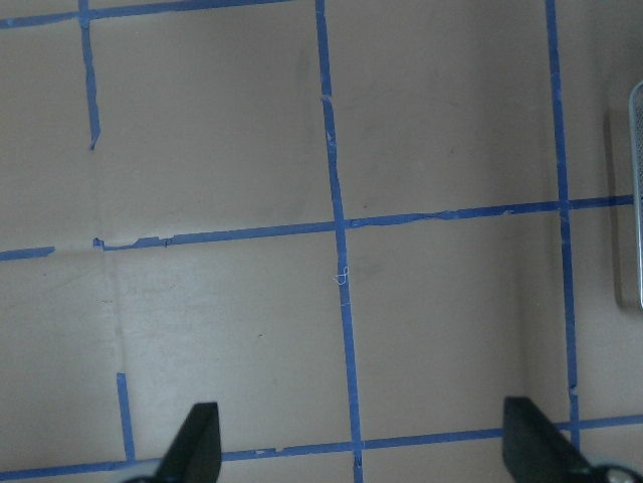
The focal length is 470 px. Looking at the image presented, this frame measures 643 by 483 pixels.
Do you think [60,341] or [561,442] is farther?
[60,341]

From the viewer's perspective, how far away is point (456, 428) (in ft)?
1.67

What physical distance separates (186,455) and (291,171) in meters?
0.40

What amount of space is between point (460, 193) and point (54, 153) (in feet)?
1.41

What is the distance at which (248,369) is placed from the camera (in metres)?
0.50

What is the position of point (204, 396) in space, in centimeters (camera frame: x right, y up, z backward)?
(-12.9, -16.8, -50.5)

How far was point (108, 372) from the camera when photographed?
50.3 centimetres

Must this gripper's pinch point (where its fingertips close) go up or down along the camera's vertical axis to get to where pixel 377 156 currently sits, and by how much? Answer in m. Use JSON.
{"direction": "up", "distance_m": 0.147}

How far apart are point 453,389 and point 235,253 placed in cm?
27.8

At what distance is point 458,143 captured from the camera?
49.2cm

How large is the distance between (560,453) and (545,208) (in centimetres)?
43.3

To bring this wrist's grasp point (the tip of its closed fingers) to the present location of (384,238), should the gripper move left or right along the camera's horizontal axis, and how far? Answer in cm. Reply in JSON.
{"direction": "right", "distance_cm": 5.3}

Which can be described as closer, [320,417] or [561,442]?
[561,442]

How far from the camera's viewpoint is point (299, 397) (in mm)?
506

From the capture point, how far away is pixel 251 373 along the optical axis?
0.50 metres

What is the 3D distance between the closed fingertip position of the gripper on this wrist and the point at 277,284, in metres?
0.34

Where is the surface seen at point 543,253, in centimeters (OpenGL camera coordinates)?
(23.4, -1.2, -49.9)

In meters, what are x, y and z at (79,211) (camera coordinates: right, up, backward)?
(-0.257, 0.031, -0.493)

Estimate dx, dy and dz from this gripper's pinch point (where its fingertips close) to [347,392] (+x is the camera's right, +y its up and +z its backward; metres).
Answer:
(0.014, -0.106, -0.346)

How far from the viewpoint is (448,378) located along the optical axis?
506mm

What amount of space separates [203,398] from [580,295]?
42.1 cm

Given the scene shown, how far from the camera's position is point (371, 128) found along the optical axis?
1.608ft

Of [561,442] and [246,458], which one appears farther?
[246,458]

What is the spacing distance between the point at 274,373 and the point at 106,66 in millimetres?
367

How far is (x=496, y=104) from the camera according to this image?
0.49 m
